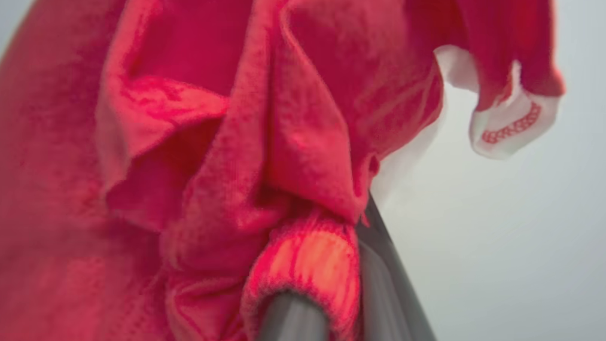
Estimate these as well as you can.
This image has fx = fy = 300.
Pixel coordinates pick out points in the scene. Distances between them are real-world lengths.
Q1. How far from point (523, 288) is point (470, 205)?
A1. 18.2 centimetres

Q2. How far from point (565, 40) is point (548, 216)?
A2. 29.3 centimetres

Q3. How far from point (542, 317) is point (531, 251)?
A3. 13.3 centimetres

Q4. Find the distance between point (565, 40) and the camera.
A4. 39.8 centimetres

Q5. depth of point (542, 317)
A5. 49.4 centimetres

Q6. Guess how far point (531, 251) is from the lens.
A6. 48.6 centimetres

